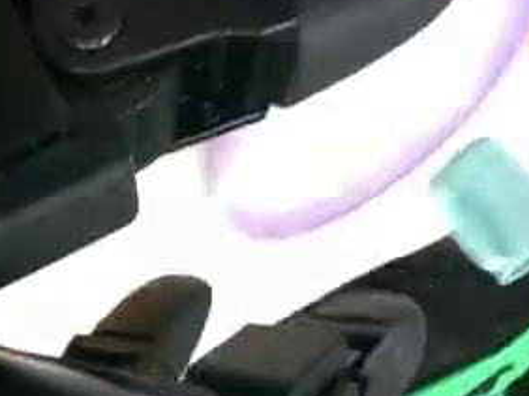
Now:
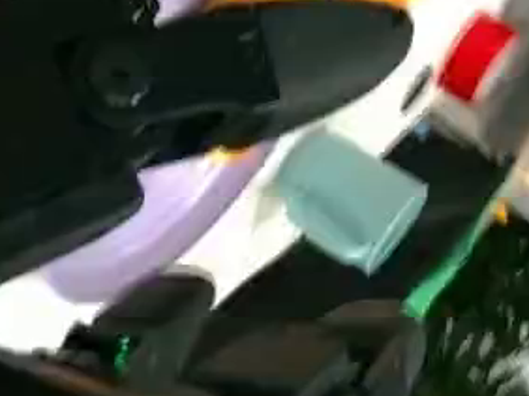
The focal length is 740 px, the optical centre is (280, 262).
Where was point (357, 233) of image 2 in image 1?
[503, 243]
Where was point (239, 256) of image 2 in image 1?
[383, 240]
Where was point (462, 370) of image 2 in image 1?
out of view
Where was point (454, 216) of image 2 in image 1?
out of view
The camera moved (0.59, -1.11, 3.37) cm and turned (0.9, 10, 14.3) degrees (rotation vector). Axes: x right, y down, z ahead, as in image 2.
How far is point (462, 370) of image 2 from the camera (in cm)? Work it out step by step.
Match in image 1: out of view, so can't triangulate
Depth ≈ 437.9 cm
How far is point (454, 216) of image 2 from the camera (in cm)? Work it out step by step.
Match in image 1: out of view, so can't triangulate
Depth ≈ 115.8 cm
